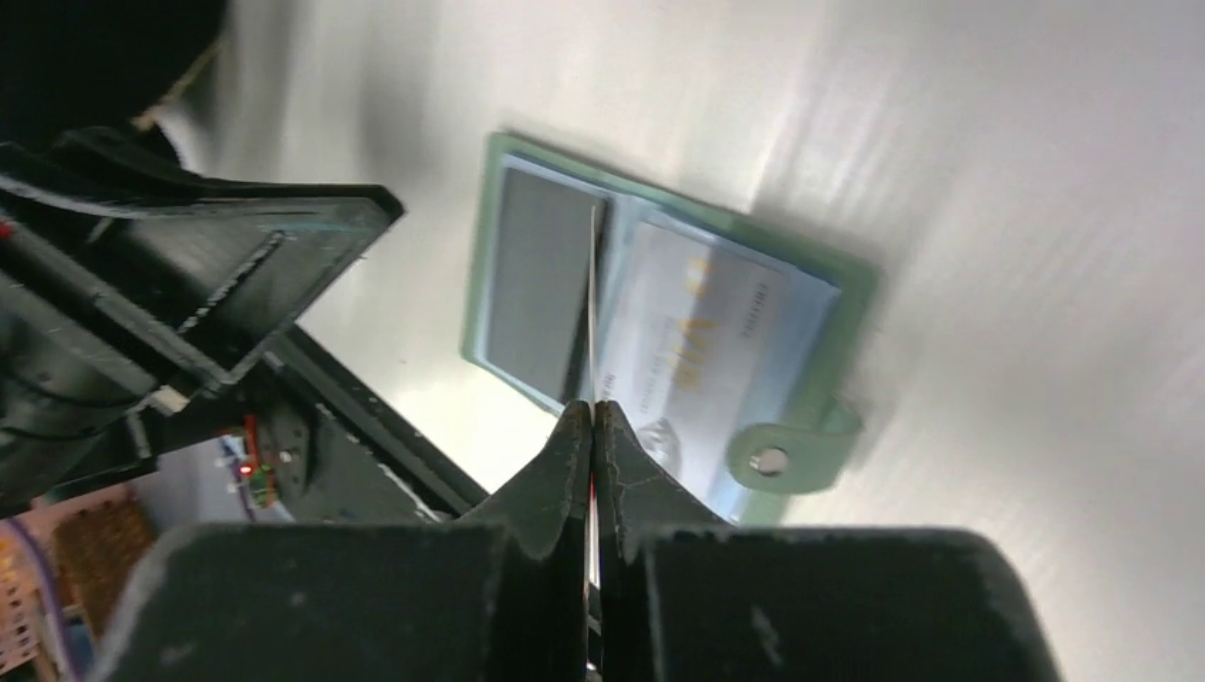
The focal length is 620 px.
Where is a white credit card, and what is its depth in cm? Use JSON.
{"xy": [701, 297], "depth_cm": 19.7}
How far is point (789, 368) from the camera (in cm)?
18.7
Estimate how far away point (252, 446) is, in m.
0.452
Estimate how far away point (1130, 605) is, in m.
0.153
